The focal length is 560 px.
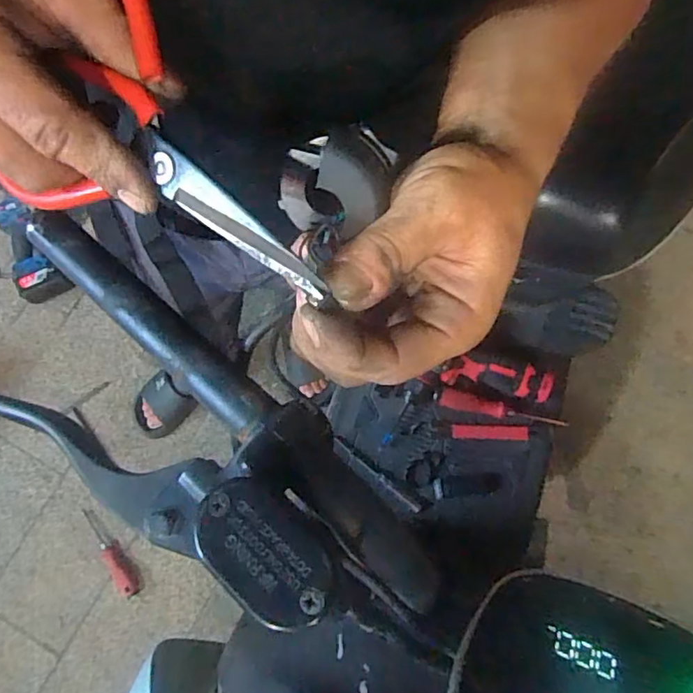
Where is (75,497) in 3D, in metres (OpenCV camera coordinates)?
(-0.551, 0.304, 1.103)

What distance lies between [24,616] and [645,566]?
123.6 centimetres

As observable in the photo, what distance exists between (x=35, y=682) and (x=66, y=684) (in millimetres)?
59

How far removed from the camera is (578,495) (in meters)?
1.200

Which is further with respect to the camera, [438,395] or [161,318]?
[438,395]

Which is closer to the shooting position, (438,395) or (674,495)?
(438,395)

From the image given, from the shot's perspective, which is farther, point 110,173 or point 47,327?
point 47,327

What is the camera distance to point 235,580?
177mm

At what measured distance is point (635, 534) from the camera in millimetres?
1207

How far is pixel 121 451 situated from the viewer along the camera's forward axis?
1.132 m

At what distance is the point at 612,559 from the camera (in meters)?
1.191

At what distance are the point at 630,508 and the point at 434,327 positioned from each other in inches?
46.70

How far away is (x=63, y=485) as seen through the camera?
110.7cm

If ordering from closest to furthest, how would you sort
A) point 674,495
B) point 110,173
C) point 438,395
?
1. point 110,173
2. point 438,395
3. point 674,495

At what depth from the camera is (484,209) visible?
0.213 m

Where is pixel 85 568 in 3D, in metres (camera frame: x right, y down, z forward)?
(-0.514, 0.436, 1.074)

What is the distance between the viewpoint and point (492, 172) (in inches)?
8.64

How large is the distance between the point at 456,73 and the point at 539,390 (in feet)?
2.116

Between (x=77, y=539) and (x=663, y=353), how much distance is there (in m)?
1.284

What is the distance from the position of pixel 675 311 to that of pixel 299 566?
4.420 feet

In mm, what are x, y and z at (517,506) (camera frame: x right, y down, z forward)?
(251, 237, 864)

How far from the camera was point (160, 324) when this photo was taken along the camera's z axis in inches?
9.29

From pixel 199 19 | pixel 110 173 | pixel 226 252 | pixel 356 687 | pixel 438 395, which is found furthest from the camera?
pixel 438 395
